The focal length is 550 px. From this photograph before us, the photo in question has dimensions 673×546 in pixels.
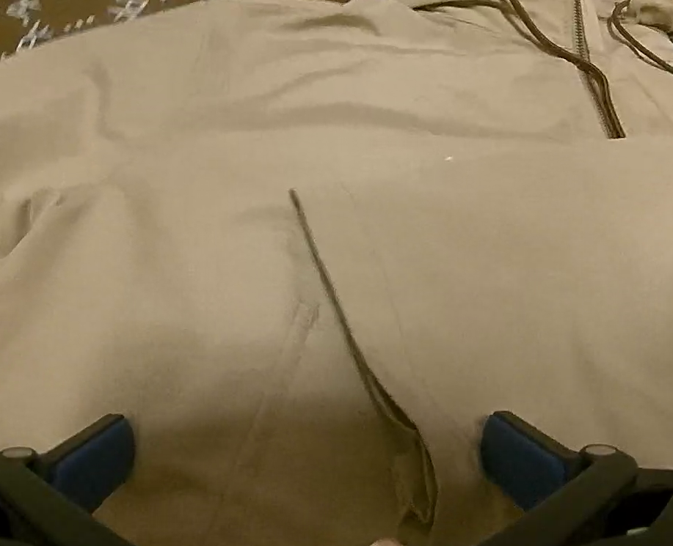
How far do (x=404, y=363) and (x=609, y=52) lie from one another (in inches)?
10.90

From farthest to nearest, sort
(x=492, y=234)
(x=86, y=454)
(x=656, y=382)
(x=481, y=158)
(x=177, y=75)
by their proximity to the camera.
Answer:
1. (x=177, y=75)
2. (x=481, y=158)
3. (x=492, y=234)
4. (x=656, y=382)
5. (x=86, y=454)

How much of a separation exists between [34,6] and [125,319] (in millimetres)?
343

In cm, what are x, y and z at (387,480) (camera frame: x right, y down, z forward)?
(1.4, 5.6, 13.9)

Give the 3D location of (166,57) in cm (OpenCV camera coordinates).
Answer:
(-9.3, -12.1, 27.5)

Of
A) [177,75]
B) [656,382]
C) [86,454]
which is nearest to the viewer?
[86,454]

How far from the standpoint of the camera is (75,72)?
26.4 cm

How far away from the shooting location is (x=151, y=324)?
6.51 inches

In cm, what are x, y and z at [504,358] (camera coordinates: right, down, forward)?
(5.4, 2.7, 16.8)

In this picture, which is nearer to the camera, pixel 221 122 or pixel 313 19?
pixel 221 122

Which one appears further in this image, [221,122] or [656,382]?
[221,122]

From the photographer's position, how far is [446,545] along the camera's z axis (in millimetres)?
126

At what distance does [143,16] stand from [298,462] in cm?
32.2

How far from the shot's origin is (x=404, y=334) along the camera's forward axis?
6.72 inches

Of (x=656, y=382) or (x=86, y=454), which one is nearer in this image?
(x=86, y=454)

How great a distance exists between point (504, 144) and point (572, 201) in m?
0.044

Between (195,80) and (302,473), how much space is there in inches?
8.12

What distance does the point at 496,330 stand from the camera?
175mm

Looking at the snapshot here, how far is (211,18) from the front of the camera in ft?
1.010

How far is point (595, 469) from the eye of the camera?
8.6 cm

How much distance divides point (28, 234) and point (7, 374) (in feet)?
0.186

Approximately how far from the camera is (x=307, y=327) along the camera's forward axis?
17.2 cm

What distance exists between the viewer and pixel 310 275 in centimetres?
18.6
